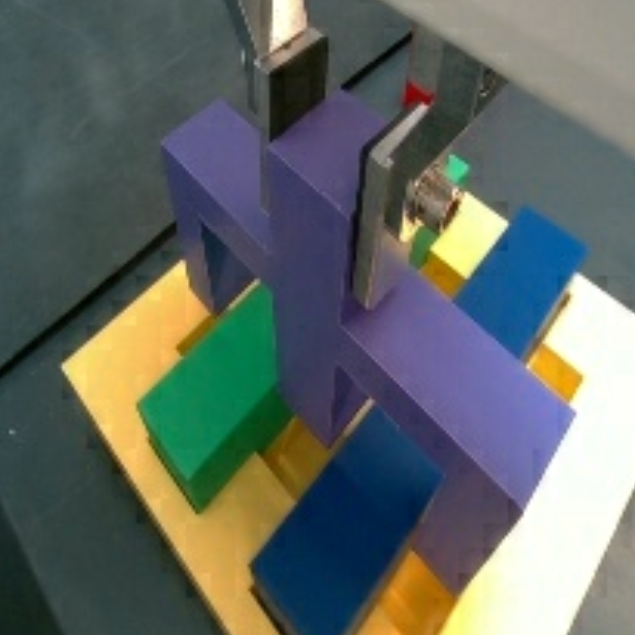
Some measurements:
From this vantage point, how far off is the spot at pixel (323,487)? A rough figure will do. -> 18 centimetres
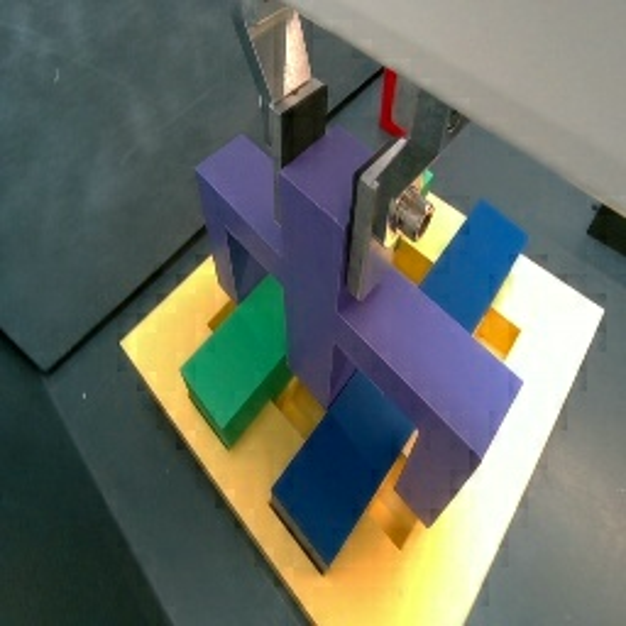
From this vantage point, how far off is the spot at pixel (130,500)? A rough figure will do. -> 26 centimetres
